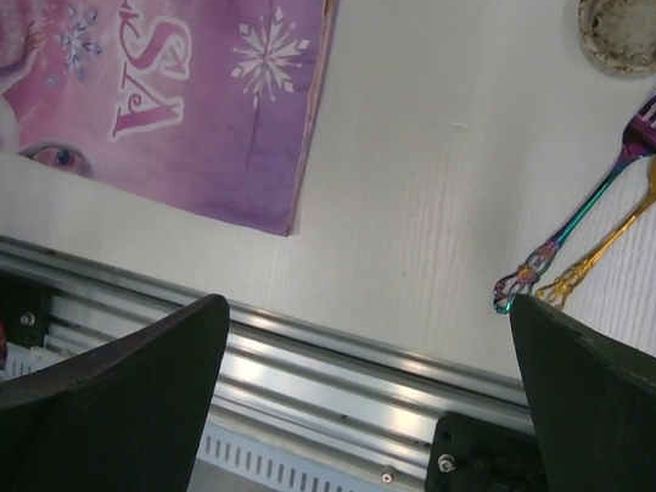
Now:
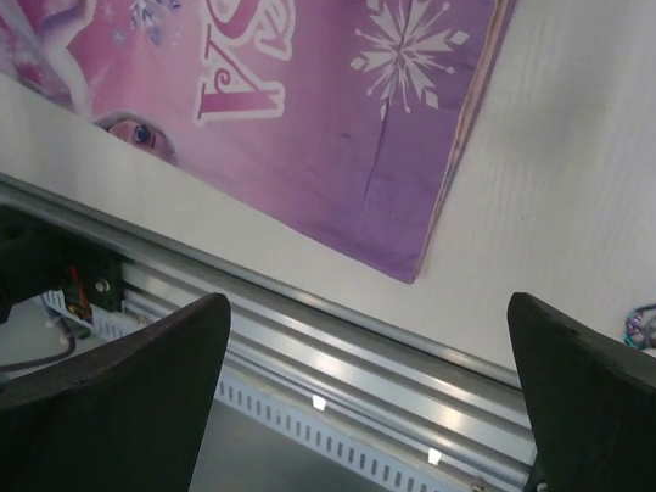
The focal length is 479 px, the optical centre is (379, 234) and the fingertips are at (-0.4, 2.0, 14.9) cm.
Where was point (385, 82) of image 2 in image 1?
[255, 80]
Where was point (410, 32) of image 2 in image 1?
[271, 44]
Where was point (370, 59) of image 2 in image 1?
[245, 67]
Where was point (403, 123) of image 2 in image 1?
[270, 109]
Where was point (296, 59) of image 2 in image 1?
[192, 77]
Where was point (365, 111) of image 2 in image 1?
[243, 105]
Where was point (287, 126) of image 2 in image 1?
[186, 129]
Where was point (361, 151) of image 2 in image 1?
[241, 136]
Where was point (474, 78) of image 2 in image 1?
[315, 69]
